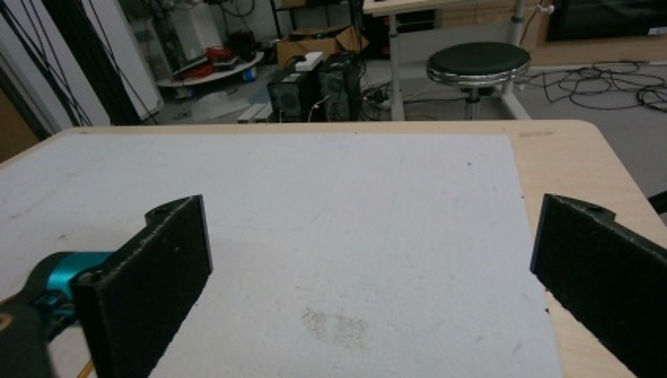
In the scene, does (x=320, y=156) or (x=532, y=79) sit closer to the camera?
(x=320, y=156)

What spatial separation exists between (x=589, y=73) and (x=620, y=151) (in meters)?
0.96

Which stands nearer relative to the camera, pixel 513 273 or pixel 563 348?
pixel 563 348

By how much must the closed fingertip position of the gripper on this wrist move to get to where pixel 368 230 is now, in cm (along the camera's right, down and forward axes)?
(2.5, 3.3, 21.1)

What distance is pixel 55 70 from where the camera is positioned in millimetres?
1080

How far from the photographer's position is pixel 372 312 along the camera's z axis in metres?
0.25

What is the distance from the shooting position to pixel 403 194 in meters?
0.36

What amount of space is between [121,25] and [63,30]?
1234mm

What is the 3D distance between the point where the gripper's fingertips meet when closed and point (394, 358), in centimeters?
15.5

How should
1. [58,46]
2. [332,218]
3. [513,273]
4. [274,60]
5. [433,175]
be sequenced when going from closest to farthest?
[513,273], [332,218], [433,175], [58,46], [274,60]

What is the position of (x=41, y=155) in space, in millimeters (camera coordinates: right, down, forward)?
(-519, -59, 605)

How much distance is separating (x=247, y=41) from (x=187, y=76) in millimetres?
725

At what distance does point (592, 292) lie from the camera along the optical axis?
7.5 centimetres

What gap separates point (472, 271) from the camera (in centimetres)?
26.9

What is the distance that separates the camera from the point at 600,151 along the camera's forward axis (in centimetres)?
40.0

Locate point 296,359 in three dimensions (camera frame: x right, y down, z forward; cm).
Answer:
(-2.5, 11.7, 23.3)

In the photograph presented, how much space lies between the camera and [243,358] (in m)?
0.24

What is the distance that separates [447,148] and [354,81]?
62.49 inches

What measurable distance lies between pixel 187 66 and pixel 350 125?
276.2 cm

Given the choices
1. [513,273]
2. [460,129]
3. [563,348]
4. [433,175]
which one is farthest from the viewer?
[460,129]

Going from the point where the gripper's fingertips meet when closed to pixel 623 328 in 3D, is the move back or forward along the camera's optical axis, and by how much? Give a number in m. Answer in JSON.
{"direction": "back", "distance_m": 0.044}

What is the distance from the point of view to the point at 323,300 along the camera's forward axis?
26.8 cm

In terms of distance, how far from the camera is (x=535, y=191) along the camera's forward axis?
0.36m

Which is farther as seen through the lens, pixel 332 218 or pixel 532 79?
pixel 532 79

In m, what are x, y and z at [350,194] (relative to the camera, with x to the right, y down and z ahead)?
(0.019, 0.007, 0.374)

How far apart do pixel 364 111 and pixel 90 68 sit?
54.19 inches

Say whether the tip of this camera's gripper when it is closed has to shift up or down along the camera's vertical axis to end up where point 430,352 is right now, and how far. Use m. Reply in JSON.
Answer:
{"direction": "down", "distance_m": 0.100}
